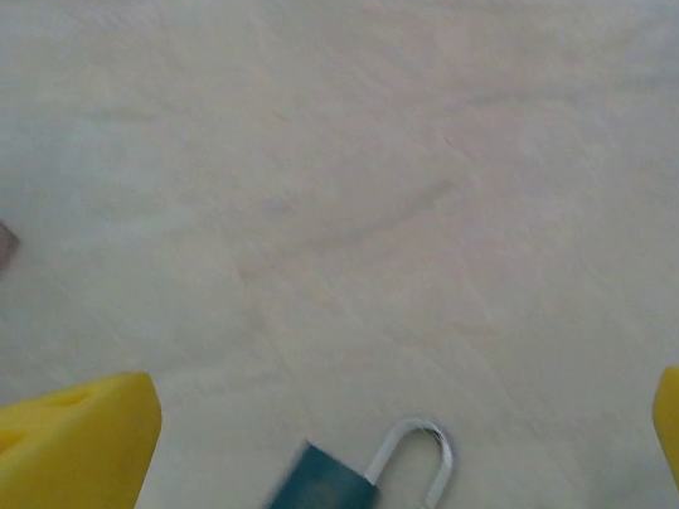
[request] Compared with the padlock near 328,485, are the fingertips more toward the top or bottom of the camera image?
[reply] top
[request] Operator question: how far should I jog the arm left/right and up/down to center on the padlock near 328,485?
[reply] left 20 mm / down 52 mm
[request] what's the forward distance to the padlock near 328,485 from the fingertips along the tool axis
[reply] 18 mm
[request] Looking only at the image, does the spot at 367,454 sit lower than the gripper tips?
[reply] yes
